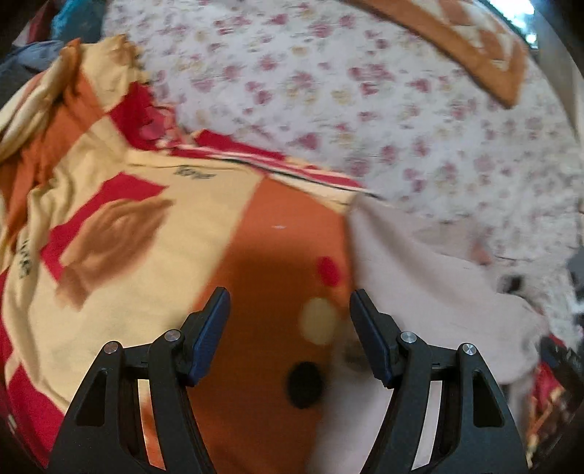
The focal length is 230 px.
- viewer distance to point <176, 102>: 28.2 centimetres
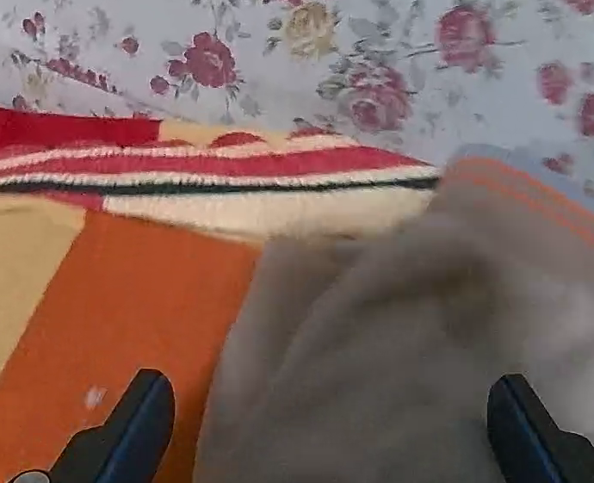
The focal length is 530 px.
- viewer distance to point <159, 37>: 22.9 centimetres
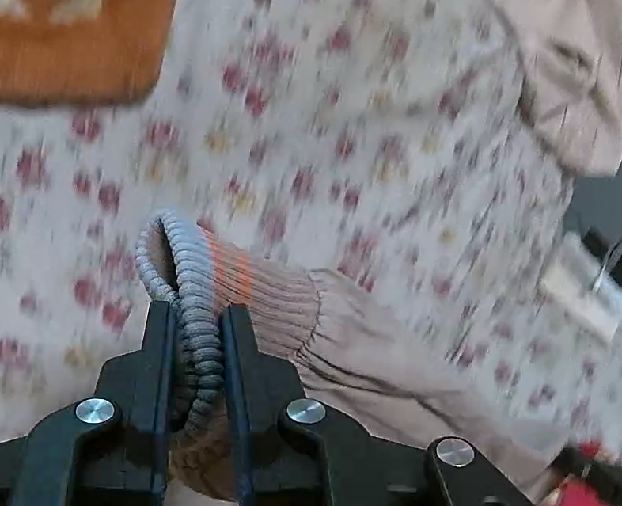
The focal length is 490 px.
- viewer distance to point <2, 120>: 30.8 centimetres
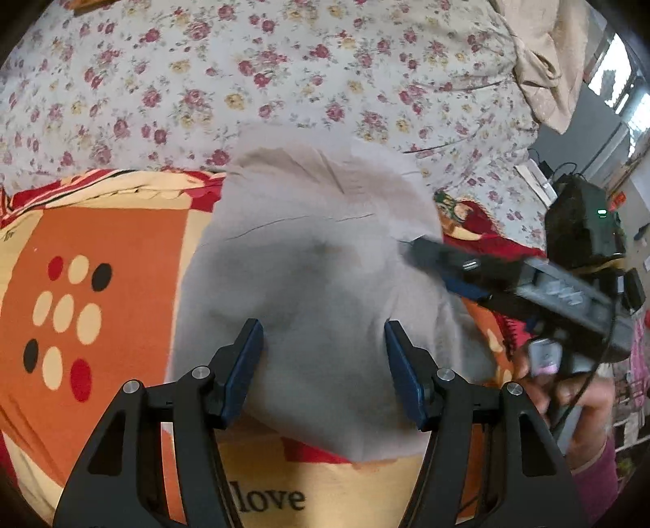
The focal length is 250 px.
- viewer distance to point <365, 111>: 32.9 centimetres
